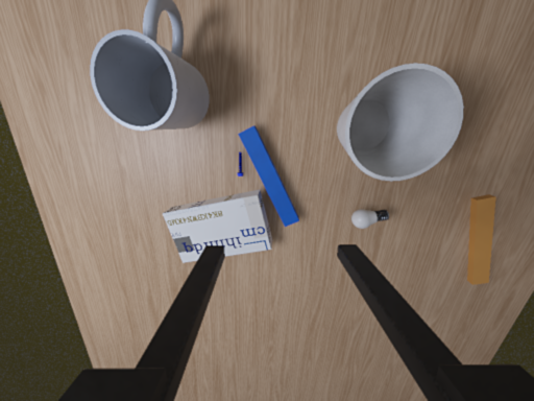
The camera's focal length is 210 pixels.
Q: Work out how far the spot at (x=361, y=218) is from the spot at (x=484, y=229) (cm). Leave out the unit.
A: 15.2
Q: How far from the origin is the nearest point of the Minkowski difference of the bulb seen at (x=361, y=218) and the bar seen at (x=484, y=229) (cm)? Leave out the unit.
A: 10.0
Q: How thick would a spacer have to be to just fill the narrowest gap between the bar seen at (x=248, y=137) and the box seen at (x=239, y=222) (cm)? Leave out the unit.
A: 1.0
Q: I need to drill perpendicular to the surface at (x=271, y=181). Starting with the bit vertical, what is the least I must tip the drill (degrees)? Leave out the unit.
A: 1
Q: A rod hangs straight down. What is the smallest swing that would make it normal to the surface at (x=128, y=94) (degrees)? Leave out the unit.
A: 90
